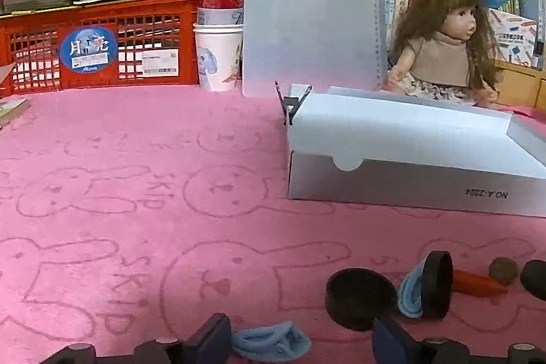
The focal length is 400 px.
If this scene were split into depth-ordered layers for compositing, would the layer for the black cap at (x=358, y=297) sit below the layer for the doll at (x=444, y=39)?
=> No.
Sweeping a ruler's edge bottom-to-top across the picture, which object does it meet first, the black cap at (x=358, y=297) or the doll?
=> The black cap.
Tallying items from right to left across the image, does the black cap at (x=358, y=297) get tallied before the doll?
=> No.
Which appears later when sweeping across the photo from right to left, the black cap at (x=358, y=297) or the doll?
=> The black cap.
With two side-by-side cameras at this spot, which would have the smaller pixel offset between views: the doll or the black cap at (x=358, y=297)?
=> The doll.
